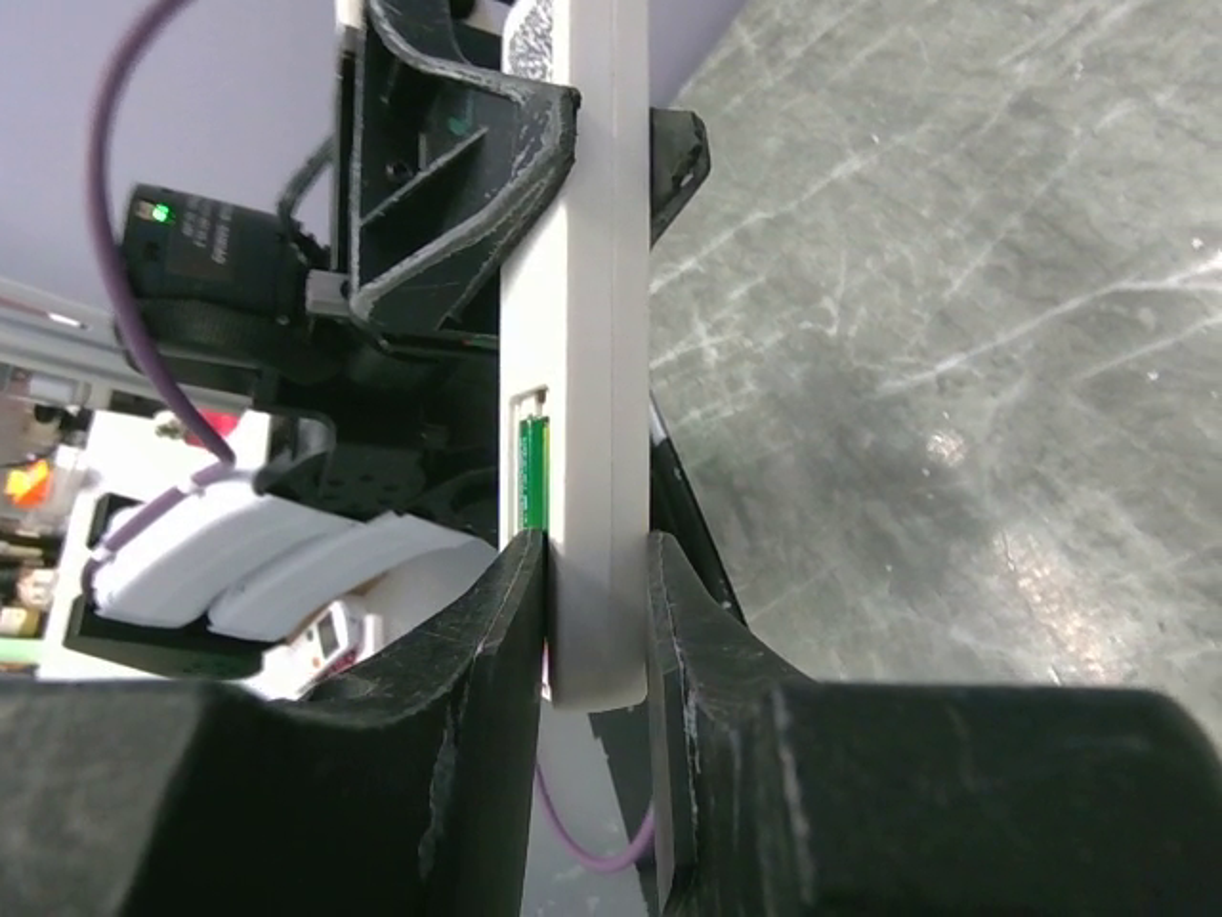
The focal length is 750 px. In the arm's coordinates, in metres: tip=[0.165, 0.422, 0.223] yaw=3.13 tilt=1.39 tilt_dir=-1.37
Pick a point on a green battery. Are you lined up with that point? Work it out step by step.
Green battery: pixel (537, 472)
Spot straight below the gripper: (1046, 656)
Offset right in the picture: about -0.002 m
Offset up in the picture: about 0.013 m
Picture right, in the arm's axes = (cos(yaw), sin(yaw)) = (cos(3.13), sin(3.13)) = (-1.000, 0.012)
Picture up, in the arm's axes = (-sin(yaw), cos(yaw)) = (-0.012, -1.000)
Move = offset right * picture right + offset up * picture up = -0.002 * (-1.000, 0.012) + 0.013 * (-0.012, -1.000) = (0.002, -0.013) m
Goal = tip + move = (0.165, 0.422) + (0.002, -0.013) = (0.167, 0.409) m
Length of the move = sqrt(0.002^2 + (-0.013)^2) = 0.013 m
Lined up (within 0.02 m)? 0.013 < 0.02, so yes
